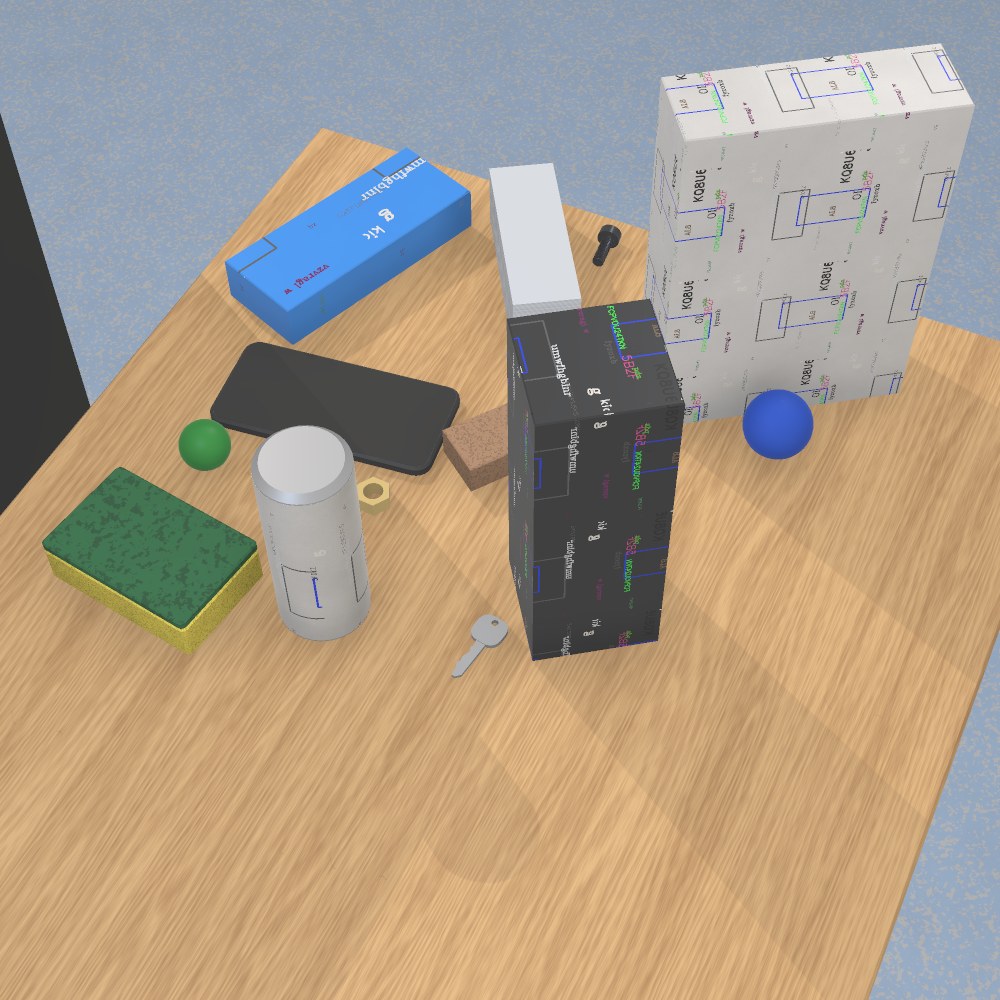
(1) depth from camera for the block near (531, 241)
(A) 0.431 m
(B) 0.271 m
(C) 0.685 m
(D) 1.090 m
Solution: (D)
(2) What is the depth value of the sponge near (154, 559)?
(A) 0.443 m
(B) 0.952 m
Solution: (B)
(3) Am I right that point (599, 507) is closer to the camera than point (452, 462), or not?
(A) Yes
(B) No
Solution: (A)
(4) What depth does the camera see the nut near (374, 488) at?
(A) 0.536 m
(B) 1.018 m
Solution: (B)
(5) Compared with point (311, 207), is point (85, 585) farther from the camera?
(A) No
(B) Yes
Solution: (A)
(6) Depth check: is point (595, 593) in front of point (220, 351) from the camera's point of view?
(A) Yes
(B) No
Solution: (A)
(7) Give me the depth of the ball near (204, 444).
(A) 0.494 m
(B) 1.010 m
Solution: (B)
